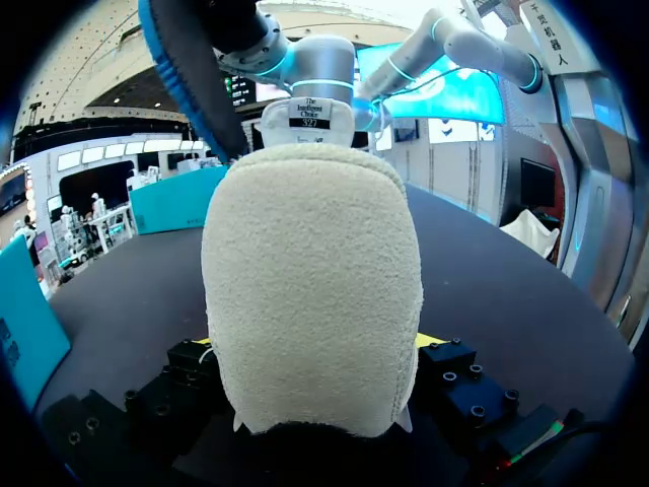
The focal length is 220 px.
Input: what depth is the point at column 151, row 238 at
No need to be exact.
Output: It's roughly 422 mm from the lens.
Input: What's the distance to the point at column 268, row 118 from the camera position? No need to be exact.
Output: About 146 mm.
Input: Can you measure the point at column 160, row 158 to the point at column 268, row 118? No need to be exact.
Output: Roughly 7057 mm.
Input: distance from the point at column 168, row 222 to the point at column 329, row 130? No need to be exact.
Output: Best guess: 514 mm.
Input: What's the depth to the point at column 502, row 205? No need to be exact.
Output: I'd estimate 1354 mm.
